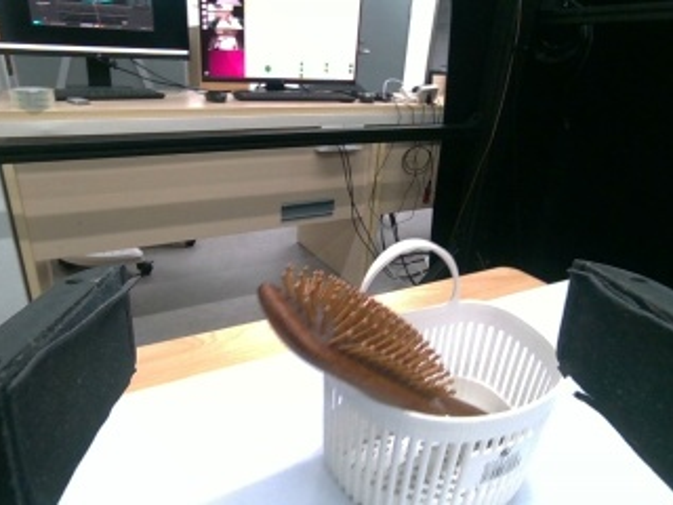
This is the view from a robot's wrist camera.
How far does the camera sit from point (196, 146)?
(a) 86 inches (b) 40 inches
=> (b)
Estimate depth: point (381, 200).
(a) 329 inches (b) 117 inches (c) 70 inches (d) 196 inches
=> (c)
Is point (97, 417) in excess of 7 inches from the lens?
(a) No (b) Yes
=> (a)
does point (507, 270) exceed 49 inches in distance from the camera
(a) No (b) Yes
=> (a)
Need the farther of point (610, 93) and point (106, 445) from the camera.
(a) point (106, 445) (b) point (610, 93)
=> (b)
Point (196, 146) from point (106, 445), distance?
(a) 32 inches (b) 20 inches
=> (a)
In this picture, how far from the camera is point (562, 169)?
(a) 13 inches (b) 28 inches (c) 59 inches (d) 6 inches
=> (c)
